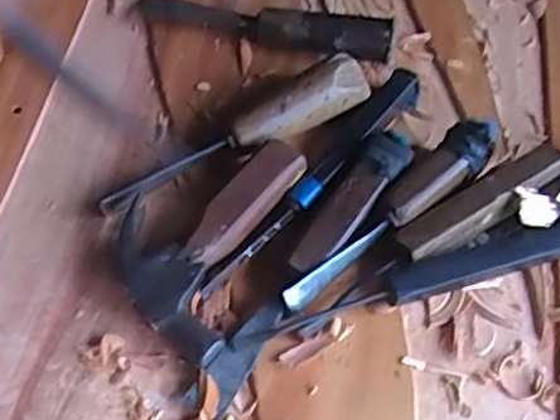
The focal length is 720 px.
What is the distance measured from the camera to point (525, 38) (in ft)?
1.97

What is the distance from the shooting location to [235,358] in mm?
408

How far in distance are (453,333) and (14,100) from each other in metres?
0.34

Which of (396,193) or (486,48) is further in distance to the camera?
(486,48)

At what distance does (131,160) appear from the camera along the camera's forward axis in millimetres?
496

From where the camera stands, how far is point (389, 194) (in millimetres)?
463

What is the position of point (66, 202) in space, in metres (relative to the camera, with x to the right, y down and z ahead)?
(-0.140, -0.005, 0.471)

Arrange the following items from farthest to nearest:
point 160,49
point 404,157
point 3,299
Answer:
point 160,49 > point 404,157 > point 3,299

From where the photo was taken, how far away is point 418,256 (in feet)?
1.47

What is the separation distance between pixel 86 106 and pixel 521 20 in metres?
0.36

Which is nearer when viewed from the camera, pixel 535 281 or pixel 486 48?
pixel 535 281

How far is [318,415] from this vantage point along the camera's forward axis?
399mm

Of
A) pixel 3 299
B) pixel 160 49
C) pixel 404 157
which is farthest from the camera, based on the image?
pixel 160 49

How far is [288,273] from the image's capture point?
0.43 metres

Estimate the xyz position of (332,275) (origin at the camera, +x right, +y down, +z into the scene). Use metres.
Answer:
(0.032, 0.041, 0.440)

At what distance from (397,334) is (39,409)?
213 millimetres

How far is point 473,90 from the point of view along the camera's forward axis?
1.848ft

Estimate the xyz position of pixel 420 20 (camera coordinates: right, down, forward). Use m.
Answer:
(0.113, -0.152, 0.597)

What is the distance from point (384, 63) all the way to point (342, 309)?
0.21m

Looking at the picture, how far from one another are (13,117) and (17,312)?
15.2 cm

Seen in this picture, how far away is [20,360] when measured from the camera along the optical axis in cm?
40.7

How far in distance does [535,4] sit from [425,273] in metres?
0.30

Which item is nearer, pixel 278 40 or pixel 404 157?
pixel 404 157
